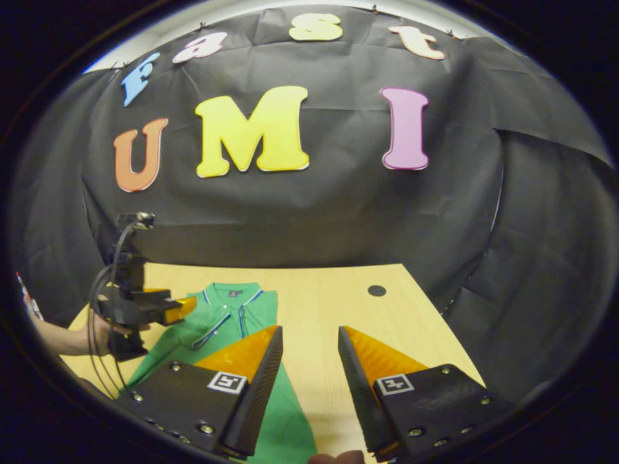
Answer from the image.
Point (341, 279) or point (416, 319), which one's closer? Tell me briefly.

Of point (416, 319) and point (341, 279), the one in front from the camera's view is point (416, 319).

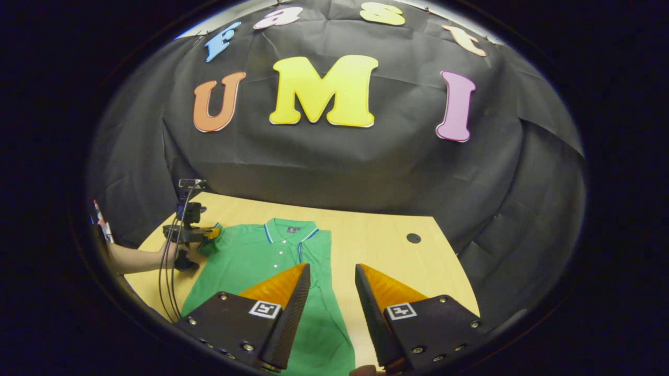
Point (239, 183) or point (260, 141), which one's closer? Tell me briefly.

Of point (260, 141) and point (239, 183), the one in front from the camera's view is point (260, 141).

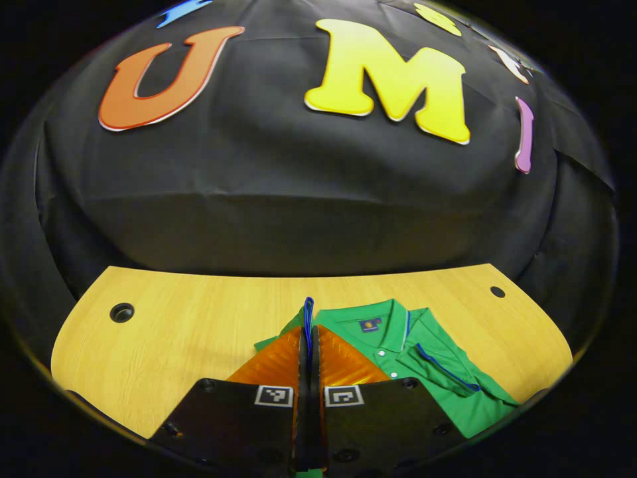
Point (188, 375) or point (188, 250), which one's closer? Tell me briefly.

Of point (188, 250) and point (188, 375), the one in front from the camera's view is point (188, 375).

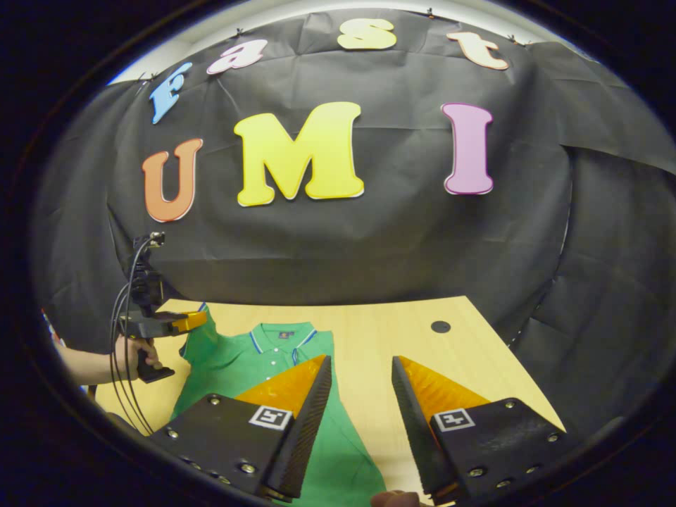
Point (362, 177) or point (306, 298), which one's closer? Tell me briefly.

Of point (306, 298) and point (362, 177), the one in front from the camera's view is point (362, 177).

